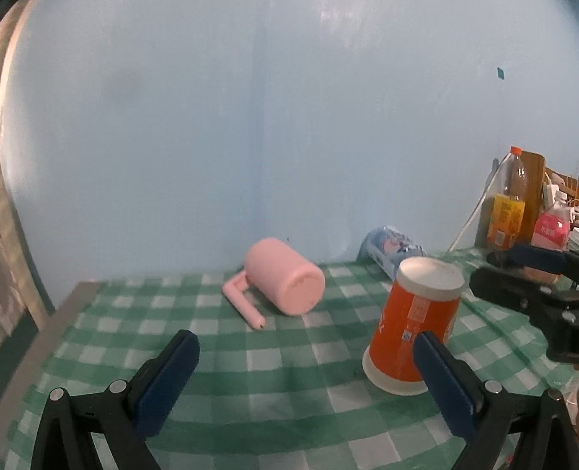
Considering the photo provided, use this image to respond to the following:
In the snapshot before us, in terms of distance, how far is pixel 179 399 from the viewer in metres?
0.185

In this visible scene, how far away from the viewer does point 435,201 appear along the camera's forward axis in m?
0.471

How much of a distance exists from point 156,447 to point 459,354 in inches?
12.79

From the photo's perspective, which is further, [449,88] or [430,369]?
[449,88]

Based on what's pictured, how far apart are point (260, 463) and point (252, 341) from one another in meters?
0.147

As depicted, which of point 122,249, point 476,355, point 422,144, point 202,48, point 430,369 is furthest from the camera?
point 422,144

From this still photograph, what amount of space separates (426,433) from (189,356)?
20.0 centimetres

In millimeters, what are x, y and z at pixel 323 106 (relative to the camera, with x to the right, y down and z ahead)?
(52, -207, 373)

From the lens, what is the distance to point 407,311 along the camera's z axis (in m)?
0.181

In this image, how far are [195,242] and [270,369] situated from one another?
25.5 centimetres

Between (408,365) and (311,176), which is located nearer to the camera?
(408,365)

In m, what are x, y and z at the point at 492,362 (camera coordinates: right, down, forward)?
(0.235, 0.144, 0.200)

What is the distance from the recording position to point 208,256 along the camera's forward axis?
0.420 meters

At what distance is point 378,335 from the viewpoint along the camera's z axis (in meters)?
0.212

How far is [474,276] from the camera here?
0.378 ft

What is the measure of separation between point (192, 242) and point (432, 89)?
532 millimetres

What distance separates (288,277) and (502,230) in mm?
530

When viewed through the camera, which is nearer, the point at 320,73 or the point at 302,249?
the point at 320,73

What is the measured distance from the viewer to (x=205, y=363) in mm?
234

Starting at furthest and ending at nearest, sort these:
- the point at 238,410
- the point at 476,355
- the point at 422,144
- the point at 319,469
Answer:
the point at 422,144, the point at 476,355, the point at 238,410, the point at 319,469

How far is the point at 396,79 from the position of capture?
1.220 feet

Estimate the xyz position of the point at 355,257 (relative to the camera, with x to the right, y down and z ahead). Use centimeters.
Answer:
(12.5, 4.2, 47.4)

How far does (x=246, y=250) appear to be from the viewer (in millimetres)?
431
